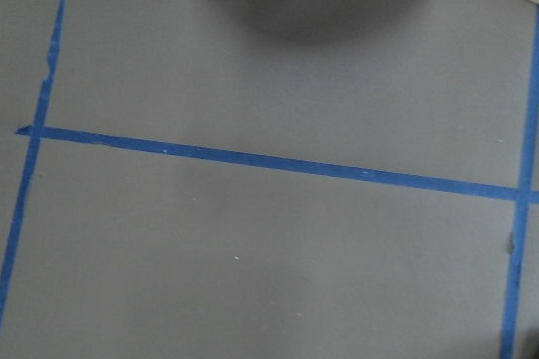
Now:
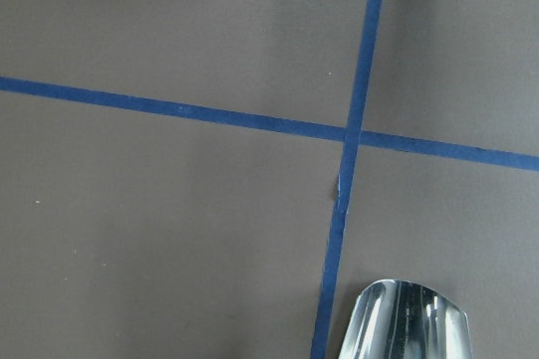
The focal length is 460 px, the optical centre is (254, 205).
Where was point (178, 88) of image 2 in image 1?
[361, 154]
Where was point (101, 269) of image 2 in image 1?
[296, 318]
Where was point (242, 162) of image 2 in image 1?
[423, 220]
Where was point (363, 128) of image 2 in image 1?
[532, 189]
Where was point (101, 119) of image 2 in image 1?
[292, 183]
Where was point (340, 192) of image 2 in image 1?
[515, 246]
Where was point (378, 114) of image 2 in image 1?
out of view
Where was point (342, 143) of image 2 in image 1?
[514, 202]
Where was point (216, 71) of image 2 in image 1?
[395, 139]
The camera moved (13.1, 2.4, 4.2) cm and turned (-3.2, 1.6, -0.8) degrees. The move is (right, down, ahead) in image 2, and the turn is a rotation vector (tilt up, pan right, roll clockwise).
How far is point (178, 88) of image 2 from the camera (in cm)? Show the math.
In image 1: (361, 154)
Lens distortion: small
Corrected for the turn = (361, 154) rotated by (3.2, -1.6, 0.8) degrees = (349, 130)
Parallax in x = 349 - 178 = 171 px
Pixels from centre = 349 - 254 = 95 px
Depth = (focal length * move right - pixels from centre * move ahead) / parallax = (460 * 13.1 - 95 * 4.2) / 171 = (6026 - 399) / 171 = 5627 / 171 = 32.9 cm
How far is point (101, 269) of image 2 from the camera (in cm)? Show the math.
In image 1: (296, 318)
Lens distortion: small
Corrected for the turn = (296, 318) rotated by (3.2, -1.6, 0.8) degrees = (281, 291)
Parallax in x = 281 - 101 = 180 px
Pixels from centre = 281 - 254 = 27 px
Depth = (focal length * move right - pixels from centre * move ahead) / parallax = (460 * 13.1 - 27 * 4.2) / 180 = (6026 - 113.4) / 180 = 5912.6 / 180 = 32.8 cm
